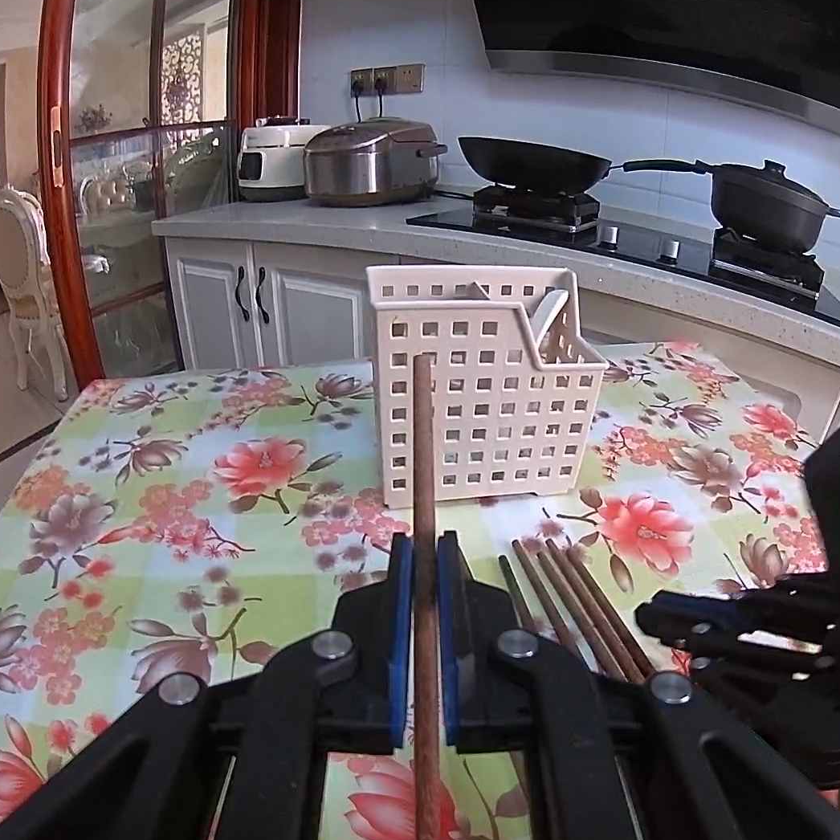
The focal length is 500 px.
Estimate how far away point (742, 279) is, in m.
0.663
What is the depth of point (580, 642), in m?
0.246
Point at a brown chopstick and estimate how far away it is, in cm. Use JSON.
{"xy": [425, 444], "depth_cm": 15.4}
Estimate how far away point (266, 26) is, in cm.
119.2
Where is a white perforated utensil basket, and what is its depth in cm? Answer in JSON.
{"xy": [514, 404], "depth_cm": 30.7}
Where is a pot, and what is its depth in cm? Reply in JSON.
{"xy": [764, 205], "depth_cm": 61.8}
